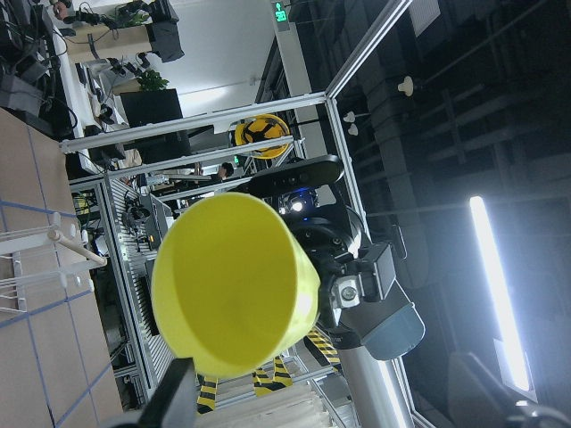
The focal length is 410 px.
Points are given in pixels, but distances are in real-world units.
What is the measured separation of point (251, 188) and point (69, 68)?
2016mm

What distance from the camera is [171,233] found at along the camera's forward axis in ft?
0.651

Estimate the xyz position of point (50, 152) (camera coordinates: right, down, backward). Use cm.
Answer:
(-71.0, -18.8, -123.6)

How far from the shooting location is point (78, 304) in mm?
1169

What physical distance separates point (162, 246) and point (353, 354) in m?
0.363

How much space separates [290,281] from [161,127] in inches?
52.67

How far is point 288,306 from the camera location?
0.199 m

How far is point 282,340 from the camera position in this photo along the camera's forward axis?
0.595 feet

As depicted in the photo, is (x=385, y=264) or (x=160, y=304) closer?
(x=160, y=304)

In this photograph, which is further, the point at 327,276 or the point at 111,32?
the point at 111,32

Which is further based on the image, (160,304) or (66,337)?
(66,337)

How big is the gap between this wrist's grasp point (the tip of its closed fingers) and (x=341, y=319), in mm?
309

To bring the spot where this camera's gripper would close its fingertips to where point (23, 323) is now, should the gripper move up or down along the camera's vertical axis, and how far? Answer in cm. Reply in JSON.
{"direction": "down", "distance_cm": 16.1}

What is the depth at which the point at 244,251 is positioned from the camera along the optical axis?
20.9cm

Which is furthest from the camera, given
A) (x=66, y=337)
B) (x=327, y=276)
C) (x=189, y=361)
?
(x=66, y=337)

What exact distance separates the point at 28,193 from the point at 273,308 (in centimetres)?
103.5

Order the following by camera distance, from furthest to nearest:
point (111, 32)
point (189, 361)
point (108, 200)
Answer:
point (111, 32) → point (108, 200) → point (189, 361)

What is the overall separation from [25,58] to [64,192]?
0.392m

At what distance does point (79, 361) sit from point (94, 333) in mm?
168

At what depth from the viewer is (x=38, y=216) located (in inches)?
40.91

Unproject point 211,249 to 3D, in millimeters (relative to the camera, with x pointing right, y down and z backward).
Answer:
(-39, 17, -207)

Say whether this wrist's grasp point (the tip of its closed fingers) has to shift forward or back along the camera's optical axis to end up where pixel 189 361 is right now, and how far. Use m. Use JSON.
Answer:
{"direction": "back", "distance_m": 0.020}

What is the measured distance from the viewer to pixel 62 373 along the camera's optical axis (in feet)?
3.159

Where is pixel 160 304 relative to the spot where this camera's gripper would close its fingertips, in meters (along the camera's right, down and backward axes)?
(-0.071, -0.016, -0.030)

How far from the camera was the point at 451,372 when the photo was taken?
0.143 metres

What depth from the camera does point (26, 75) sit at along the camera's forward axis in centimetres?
112.8

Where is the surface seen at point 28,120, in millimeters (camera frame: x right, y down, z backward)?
(-713, -262, -1137)
